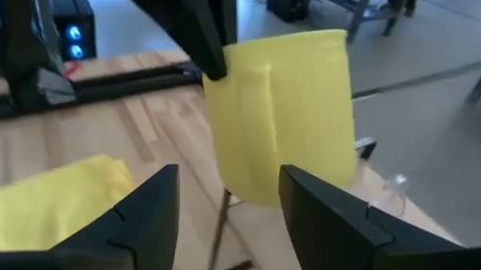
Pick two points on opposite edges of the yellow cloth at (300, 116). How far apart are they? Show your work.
True span ~ 7.4 cm
Edge pixels: (213, 130), (351, 109)
Span in pixels = sqrt((351 - 213)**2 + (130 - 109)**2) = 140 px
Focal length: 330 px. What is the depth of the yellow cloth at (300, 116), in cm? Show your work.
Depth = focal length * true span / span in pixels = 330 * 7.4 / 140 = 17.4 cm
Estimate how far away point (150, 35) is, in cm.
318.8
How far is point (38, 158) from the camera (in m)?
0.567
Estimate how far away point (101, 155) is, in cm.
54.4
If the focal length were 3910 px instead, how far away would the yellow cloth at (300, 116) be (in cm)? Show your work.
Depth = focal length * true span / span in pixels = 3910 * 7.4 / 140 = 206.7 cm
